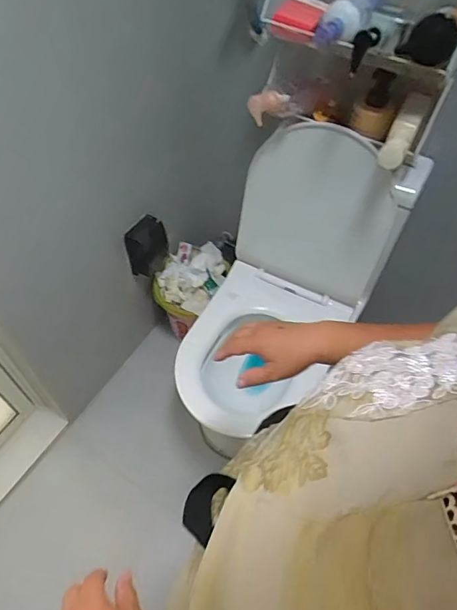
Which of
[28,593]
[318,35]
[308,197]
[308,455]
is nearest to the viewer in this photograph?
[308,455]

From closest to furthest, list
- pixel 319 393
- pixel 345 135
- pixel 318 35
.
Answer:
pixel 319 393 < pixel 318 35 < pixel 345 135

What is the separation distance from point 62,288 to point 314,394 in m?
1.094

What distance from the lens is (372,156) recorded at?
914mm

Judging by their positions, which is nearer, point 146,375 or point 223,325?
point 223,325

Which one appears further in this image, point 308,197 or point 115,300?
point 115,300

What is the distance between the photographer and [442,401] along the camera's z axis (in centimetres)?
26.5

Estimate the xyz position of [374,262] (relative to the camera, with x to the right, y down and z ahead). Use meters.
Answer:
(0.384, -0.111, 1.148)

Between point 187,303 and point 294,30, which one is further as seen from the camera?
point 187,303

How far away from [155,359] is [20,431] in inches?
19.07

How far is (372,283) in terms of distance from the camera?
1159mm

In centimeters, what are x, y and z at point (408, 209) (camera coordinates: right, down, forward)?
(41.9, -22.2, 101.4)

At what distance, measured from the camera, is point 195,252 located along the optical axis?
1.532 metres

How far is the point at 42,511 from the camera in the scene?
1365 millimetres

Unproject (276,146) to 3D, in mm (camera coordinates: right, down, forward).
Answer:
(111, -368, 1011)

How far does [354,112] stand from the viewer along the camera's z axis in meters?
0.872

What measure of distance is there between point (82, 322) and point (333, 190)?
2.813ft

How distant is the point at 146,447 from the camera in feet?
4.809

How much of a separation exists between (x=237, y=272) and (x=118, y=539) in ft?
3.109

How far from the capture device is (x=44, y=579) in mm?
1308

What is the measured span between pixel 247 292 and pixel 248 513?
0.954 m

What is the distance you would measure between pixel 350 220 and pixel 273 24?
0.493 meters

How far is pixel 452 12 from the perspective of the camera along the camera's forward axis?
2.369ft
